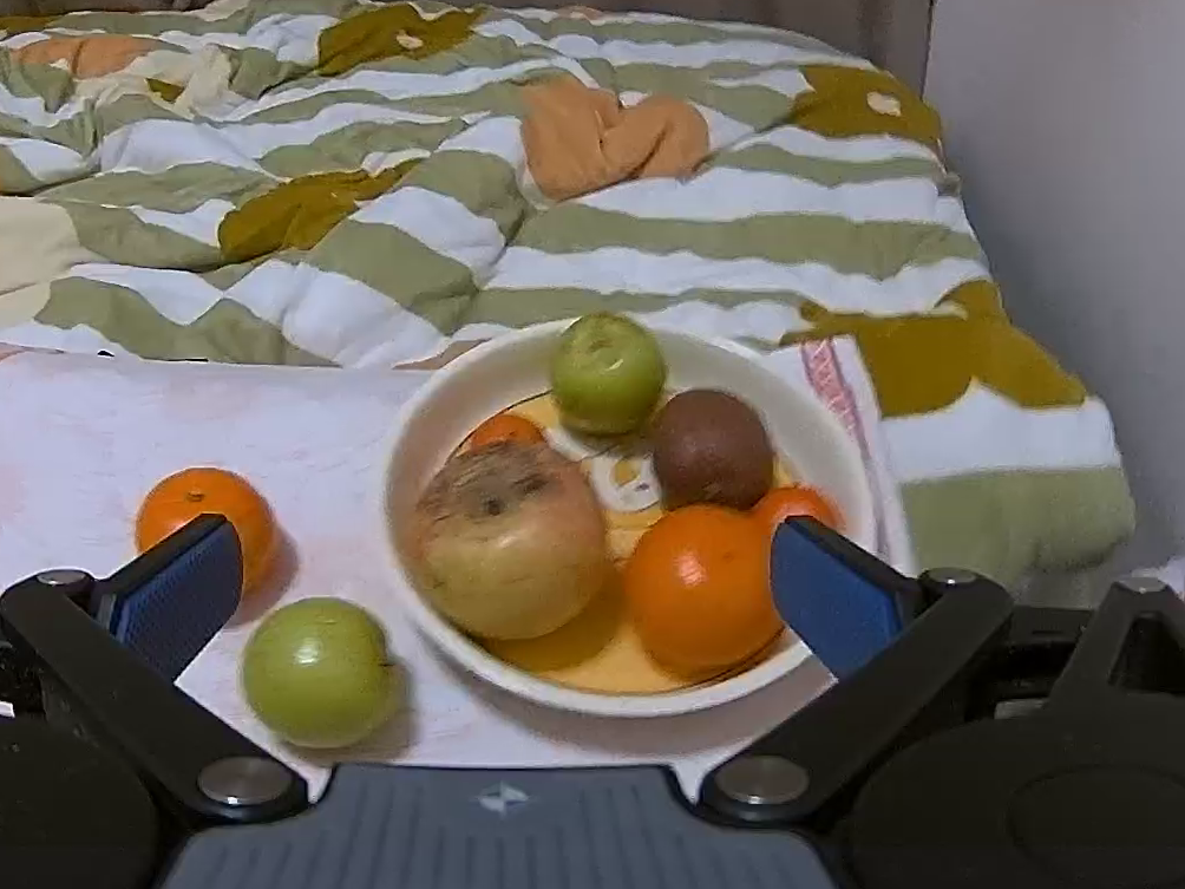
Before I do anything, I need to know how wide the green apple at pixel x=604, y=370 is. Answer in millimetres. 51 mm
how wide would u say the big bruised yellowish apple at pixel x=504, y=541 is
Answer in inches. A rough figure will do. 3 in
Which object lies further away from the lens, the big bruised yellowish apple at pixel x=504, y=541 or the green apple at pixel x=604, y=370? the green apple
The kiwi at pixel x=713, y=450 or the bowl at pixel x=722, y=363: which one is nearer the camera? the kiwi
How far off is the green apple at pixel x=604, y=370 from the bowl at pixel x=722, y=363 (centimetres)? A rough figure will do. 6 cm
